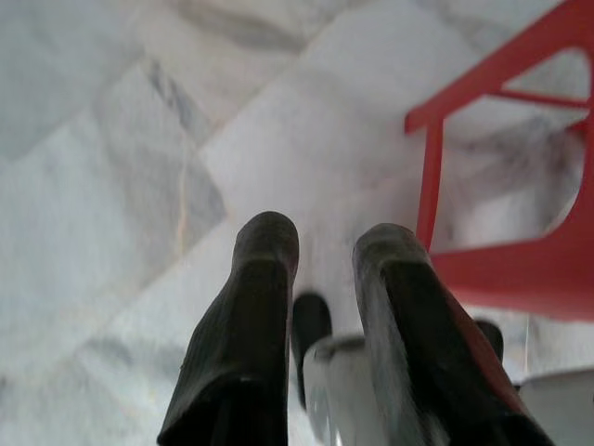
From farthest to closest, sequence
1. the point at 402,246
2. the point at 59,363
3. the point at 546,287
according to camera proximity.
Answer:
the point at 59,363 > the point at 546,287 > the point at 402,246

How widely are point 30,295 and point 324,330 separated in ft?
1.640

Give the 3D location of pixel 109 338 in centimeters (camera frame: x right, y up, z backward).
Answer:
(-32.1, -19.4, -63.5)

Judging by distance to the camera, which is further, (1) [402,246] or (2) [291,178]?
(2) [291,178]

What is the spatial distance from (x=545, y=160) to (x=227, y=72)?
0.586 metres

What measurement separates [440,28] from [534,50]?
14.68 inches

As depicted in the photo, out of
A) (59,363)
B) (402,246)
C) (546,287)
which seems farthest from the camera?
(59,363)

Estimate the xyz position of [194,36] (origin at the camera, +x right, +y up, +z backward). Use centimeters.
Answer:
(-18.8, 33.0, -67.2)

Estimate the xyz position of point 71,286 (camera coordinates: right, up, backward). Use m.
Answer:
(-0.389, -0.108, -0.642)

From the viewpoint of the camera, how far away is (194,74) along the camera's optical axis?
66.8cm

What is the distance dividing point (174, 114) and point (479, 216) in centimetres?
56.0

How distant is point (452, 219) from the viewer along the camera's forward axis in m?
0.660

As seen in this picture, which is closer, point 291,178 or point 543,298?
point 543,298

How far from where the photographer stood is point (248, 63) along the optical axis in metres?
0.670

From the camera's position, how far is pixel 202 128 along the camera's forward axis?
2.173 ft

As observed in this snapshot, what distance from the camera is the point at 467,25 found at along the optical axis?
2.252ft

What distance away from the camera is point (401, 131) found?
667mm

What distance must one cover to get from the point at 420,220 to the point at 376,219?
0.110 metres

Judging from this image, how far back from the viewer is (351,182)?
660mm

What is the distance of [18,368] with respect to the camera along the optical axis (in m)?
0.631

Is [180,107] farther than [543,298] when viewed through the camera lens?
Yes

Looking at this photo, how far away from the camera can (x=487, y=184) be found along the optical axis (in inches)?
26.22

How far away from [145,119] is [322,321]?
46.2cm
